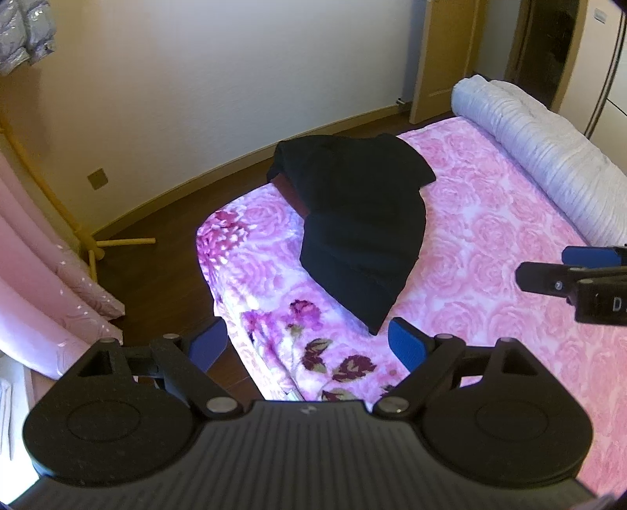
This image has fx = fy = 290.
measured depth of pixel (275, 77) (meters) = 1.30
pixel (69, 222) z distance from camera (meters) = 0.86
pixel (296, 55) camera range (meters) = 1.27
distance pixel (275, 77) to pixel (177, 181) (meters) = 0.75
